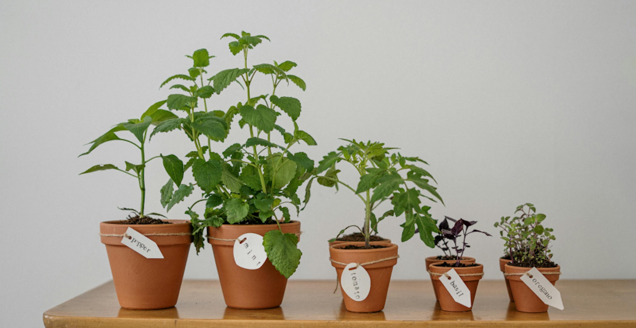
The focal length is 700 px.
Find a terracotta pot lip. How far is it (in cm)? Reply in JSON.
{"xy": [147, 225], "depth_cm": 88.7}
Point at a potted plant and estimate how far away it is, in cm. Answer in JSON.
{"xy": [244, 171], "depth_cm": 94.0}
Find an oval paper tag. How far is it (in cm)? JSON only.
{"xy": [249, 251], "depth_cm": 88.2}
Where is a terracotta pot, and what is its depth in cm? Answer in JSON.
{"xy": [246, 279], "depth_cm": 90.0}
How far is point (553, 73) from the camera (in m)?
1.221
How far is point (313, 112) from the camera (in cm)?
124.1
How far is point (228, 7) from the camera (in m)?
1.251
